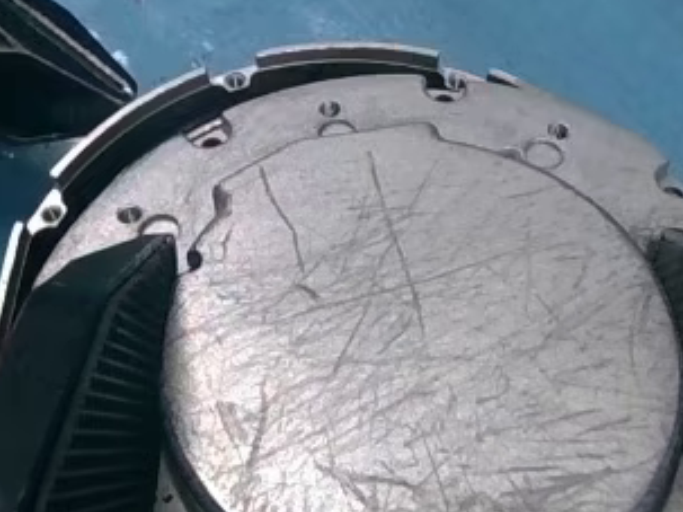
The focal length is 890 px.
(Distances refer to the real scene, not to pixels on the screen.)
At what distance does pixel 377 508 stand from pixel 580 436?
0.068 feet

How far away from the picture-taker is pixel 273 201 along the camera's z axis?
0.347ft

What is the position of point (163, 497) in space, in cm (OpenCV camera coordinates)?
(-1.8, 2.4, 9.1)

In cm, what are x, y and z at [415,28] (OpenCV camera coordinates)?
(1.6, -4.9, 18.8)

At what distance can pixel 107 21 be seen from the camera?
18.8 cm

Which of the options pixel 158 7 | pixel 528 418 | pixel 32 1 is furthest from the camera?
pixel 158 7

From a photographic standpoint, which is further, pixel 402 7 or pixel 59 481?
pixel 402 7

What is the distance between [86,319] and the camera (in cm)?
8.2

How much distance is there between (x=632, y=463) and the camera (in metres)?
0.09

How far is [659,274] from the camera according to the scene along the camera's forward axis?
0.10 metres

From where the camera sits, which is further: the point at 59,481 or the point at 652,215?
the point at 652,215

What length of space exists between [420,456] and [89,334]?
3.3 centimetres

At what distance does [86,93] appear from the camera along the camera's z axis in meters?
0.13

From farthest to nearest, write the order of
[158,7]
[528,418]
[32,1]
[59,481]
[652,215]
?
[158,7], [32,1], [652,215], [528,418], [59,481]

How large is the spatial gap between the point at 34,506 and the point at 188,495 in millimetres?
26

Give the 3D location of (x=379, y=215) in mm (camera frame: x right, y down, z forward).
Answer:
(4, -5, 103)

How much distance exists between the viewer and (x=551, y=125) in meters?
0.12

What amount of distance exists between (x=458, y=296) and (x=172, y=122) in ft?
0.17

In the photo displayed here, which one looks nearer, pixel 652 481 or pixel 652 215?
pixel 652 481

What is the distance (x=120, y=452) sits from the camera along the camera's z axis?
8.1 centimetres

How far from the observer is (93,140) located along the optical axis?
122 mm

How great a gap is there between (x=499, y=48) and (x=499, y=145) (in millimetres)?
78
